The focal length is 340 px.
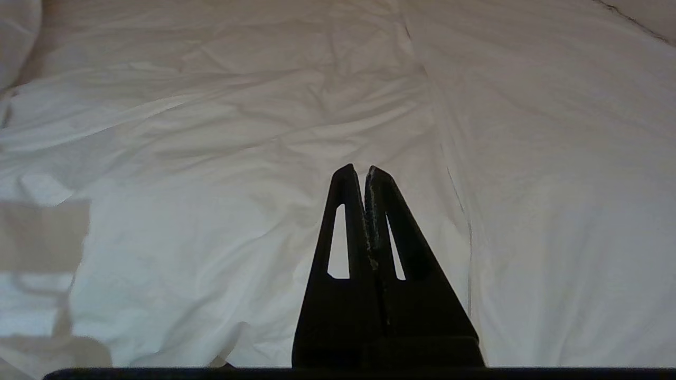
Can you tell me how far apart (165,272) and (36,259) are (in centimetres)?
12.0

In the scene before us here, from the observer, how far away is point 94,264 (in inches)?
14.31

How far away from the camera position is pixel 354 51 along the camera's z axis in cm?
68.5

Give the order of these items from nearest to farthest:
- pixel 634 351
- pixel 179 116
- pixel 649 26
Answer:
pixel 634 351
pixel 179 116
pixel 649 26

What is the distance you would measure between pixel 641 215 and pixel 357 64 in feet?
1.643

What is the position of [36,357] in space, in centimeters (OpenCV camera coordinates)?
(-29.6, 16.1, 32.6)

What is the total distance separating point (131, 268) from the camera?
0.362 meters

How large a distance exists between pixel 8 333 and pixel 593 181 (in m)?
0.591

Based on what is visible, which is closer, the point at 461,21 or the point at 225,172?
the point at 225,172

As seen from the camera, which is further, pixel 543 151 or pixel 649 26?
pixel 649 26

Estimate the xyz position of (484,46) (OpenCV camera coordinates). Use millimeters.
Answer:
(242, -246, 567)

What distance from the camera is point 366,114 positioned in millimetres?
507

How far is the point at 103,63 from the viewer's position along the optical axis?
23.45 inches

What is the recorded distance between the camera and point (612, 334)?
0.301 metres

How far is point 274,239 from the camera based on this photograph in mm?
367

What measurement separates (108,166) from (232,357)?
27.1cm

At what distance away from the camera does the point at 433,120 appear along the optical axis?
46.5 centimetres

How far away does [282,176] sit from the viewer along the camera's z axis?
408 millimetres

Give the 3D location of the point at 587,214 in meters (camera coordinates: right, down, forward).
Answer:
(0.248, 0.022, 0.339)

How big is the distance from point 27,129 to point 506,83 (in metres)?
0.669

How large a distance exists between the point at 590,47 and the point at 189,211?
23.92 inches

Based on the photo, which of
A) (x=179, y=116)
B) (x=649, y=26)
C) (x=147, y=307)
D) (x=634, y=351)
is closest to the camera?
(x=634, y=351)
